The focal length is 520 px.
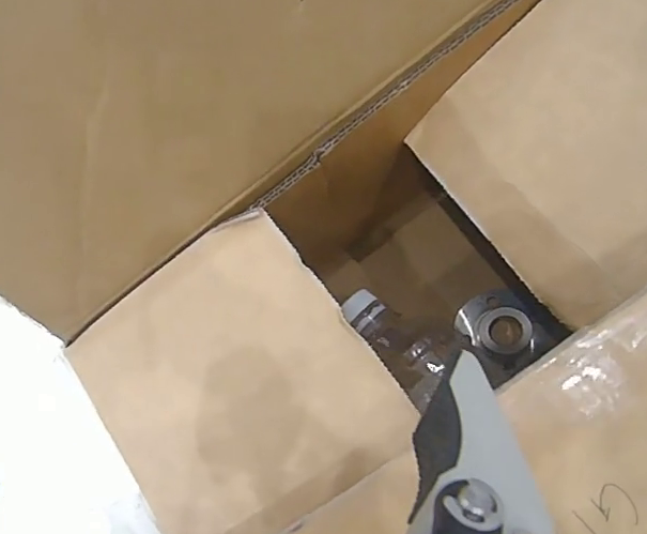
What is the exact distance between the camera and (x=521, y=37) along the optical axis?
258mm

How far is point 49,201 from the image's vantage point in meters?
0.20

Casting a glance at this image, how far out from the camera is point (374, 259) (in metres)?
0.38

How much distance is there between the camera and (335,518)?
184 mm

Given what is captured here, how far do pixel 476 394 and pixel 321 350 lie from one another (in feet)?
0.35

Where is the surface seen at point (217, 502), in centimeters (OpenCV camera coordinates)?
(-4.2, 9.8, 20.1)

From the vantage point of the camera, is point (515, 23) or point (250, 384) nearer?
point (250, 384)

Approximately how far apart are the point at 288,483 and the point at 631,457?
117 mm

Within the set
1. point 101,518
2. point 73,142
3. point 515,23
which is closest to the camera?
point 73,142

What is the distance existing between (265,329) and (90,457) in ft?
0.84

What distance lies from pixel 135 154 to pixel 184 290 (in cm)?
6.2

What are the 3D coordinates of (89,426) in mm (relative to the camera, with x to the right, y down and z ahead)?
(-186, 128, 377)

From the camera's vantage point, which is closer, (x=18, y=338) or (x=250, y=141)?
(x=250, y=141)

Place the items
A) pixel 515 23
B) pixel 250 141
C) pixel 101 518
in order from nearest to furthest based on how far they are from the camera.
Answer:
pixel 250 141, pixel 515 23, pixel 101 518

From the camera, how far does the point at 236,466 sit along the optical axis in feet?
0.67

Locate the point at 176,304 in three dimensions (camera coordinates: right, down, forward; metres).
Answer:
(-0.065, 0.016, 0.224)

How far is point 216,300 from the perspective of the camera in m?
0.22

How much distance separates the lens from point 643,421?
0.628 ft

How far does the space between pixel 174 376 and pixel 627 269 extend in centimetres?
19.3

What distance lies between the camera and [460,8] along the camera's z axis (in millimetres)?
241

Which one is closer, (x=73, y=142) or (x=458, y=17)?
(x=73, y=142)

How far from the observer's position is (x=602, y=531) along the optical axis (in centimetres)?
18.3
